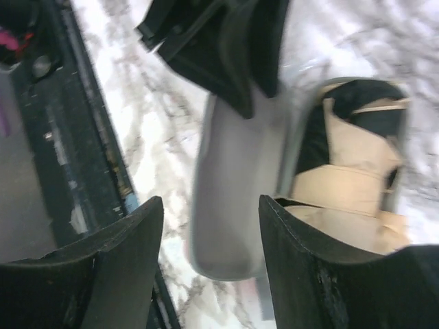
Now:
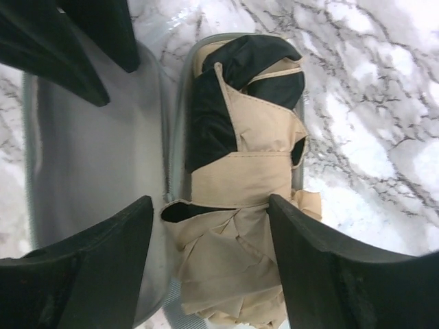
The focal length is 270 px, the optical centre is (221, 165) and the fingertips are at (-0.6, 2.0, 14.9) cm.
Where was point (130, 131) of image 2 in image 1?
[259, 141]
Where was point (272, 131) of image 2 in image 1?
[365, 154]
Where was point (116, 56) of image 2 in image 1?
[263, 88]
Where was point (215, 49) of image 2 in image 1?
[332, 88]
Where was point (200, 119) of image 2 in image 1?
[307, 138]
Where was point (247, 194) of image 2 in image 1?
[334, 199]
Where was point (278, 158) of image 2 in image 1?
[366, 177]
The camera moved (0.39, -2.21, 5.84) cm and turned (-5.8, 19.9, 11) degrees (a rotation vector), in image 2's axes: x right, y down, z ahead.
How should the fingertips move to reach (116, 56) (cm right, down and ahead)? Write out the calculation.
In image 1: (263, 88)
Lens distortion: small
With the camera's turn undone = (263, 88) rotated by (5.8, -19.9, -11) degrees = (149, 58)
Disparity in x = 149 - 116 = 33 px
Pixels from centre = 149 - 221 = -72 px
Depth = (focal length * move right - pixels from centre * move ahead) / disparity = (270 * 0.39 - (-72) * 5.84) / 33 = (105.3 - (-420.48)) / 33 = 525.78 / 33 = 15.9 cm
Right of the camera = (x - centre x) * depth / focal length = (116 - 221) * 15.9 / 270 = -6.2 cm
Down from the camera = (y - centre y) * depth / focal length = (56 - 165) * 15.9 / 270 = -6.4 cm
From the fingertips = (right, down, depth) - fingertips = (-6.2, -6.4, 15.9) - (-0.6, 2.0, 14.9) = (-5.6, -8.4, 1.0) cm
Between the fingers? no
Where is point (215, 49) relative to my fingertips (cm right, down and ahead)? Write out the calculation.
In image 1: (332, 88)
Lens distortion: small
With the camera's turn undone = (332, 88) rotated by (5.8, -19.9, -11) degrees = (217, 53)
Disparity in y = 53 - 49 = 4 px, too small to triangulate
Depth ≈ 15.3 cm
Right of the camera = (x - centre x) * depth / focal length = (215 - 221) * 15.3 / 270 = -0.3 cm
Down from the camera = (y - centre y) * depth / focal length = (49 - 165) * 15.3 / 270 = -6.6 cm
From the fingertips = (right, down, depth) - fingertips = (-0.3, -6.6, 15.3) - (-0.6, 2.0, 14.9) = (0.3, -8.6, 0.4) cm
Between the fingers? no
